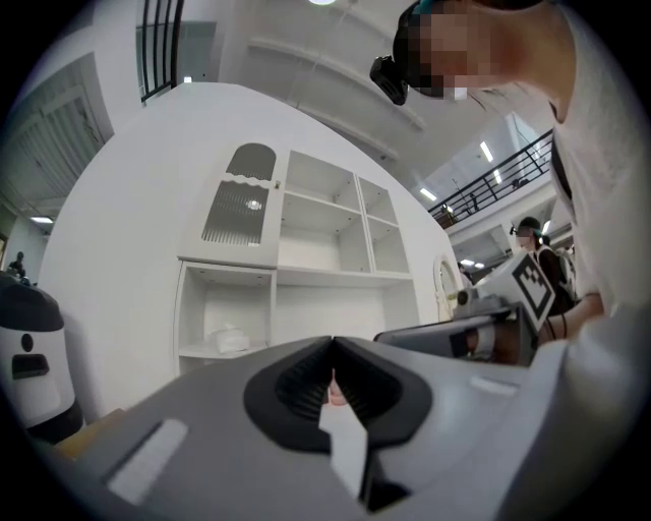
[request] Checking: how far is point (362,343) from my camera right now, in metres? Reply in plain English.
[reply] It's 0.094 m away.
[request] How far away does point (437,261) sit from the point where this was shot, in metres? Reply in plain English.
[reply] Somewhere near 1.446 m.
[request] What's the as-the-crow-flies distance from point (362,343) to point (321,228), in metres? Reply in plain English.
[reply] Best guess: 0.797 m.
